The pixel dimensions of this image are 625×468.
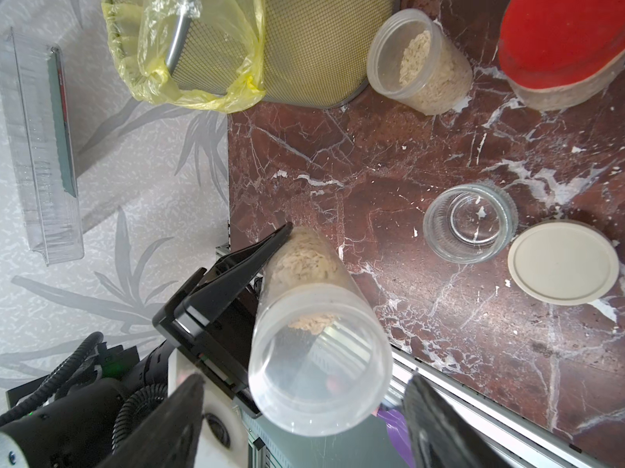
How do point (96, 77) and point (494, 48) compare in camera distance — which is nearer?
point (494, 48)

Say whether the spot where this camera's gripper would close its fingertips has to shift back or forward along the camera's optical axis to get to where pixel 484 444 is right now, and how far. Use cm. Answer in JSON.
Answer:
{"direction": "back", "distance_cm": 3.0}

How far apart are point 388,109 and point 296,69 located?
152 mm

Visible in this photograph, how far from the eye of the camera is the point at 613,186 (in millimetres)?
255

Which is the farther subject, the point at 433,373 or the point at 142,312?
the point at 142,312

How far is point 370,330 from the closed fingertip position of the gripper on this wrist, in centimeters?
3.1

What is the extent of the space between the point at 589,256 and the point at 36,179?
0.828m

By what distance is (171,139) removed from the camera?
0.662m

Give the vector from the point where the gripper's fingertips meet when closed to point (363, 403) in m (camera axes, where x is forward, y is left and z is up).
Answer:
(0.004, -0.022, -0.008)

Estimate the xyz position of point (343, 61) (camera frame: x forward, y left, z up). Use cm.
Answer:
(33.3, -3.8, 20.3)

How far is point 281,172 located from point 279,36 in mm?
314

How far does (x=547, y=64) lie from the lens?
0.578ft

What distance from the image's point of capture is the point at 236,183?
0.686 meters

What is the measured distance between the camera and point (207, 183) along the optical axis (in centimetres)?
75.7

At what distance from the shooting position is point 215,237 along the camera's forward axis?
0.815m

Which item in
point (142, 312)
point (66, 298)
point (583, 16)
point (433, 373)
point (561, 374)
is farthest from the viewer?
point (142, 312)

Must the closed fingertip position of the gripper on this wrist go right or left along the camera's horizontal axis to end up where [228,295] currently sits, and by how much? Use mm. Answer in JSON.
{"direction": "left", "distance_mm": 50}

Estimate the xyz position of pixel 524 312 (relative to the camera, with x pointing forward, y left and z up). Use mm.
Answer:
(313, -243, -85)

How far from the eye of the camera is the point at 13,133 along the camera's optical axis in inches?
18.34

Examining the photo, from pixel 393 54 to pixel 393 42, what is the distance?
0.010m

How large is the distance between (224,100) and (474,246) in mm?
343

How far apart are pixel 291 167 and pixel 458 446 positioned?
1.671 feet

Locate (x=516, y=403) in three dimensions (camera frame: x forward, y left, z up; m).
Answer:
(0.331, -0.249, -0.194)

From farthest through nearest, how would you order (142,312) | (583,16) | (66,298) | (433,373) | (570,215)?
(142,312) → (66,298) → (433,373) → (570,215) → (583,16)

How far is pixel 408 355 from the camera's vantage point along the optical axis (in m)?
0.424

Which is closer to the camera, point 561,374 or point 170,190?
point 561,374

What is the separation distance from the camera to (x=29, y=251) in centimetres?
51.6
